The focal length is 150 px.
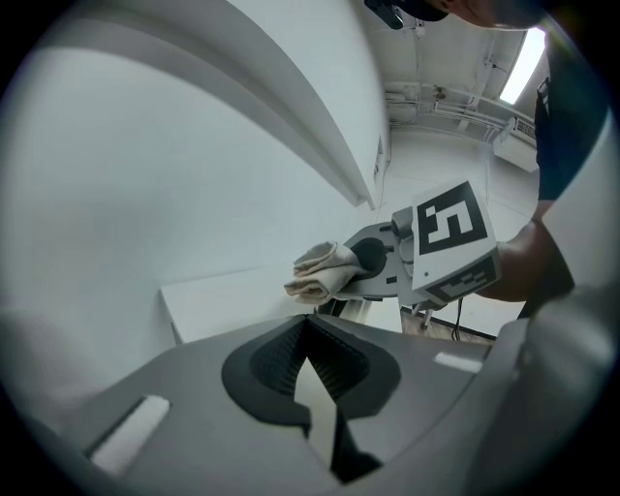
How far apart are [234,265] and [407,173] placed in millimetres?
2527

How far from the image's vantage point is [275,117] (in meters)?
0.43

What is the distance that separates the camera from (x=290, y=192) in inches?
25.26

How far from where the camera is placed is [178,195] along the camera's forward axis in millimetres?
289

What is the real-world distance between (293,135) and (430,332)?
2904 millimetres

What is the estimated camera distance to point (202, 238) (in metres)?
0.38

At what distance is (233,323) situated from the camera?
28.6 centimetres

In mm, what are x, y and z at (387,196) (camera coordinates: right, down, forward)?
(1183, -770, 1993)

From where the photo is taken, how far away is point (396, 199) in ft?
6.37

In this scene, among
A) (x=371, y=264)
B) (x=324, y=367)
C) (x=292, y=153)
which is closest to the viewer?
(x=324, y=367)

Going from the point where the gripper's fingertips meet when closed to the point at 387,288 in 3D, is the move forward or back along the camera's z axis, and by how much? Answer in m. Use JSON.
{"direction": "forward", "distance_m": 0.033}

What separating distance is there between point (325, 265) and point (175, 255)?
420 millimetres

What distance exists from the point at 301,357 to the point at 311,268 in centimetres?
9.7

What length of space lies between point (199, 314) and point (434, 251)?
41.5 centimetres

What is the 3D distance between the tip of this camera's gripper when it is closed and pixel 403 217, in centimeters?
12.5

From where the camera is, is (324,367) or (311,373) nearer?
(324,367)

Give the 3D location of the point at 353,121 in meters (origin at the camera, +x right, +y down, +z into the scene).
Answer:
(0.241, -0.682, 0.631)

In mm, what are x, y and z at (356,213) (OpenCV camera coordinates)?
(573, -397, 1667)

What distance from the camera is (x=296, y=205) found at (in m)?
0.72

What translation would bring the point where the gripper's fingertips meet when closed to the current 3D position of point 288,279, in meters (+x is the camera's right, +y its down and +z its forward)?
(-0.093, 0.082, 0.483)

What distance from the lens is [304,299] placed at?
0.18 m

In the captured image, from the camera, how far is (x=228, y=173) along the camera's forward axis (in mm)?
383

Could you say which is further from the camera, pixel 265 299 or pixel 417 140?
pixel 417 140

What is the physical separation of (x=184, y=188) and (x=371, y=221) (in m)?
2.21

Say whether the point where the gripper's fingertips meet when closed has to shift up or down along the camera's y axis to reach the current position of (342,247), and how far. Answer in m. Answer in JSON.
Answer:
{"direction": "up", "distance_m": 0.053}

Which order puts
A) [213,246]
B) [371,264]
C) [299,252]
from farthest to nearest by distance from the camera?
[299,252] → [213,246] → [371,264]

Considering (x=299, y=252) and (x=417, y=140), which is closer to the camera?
(x=299, y=252)
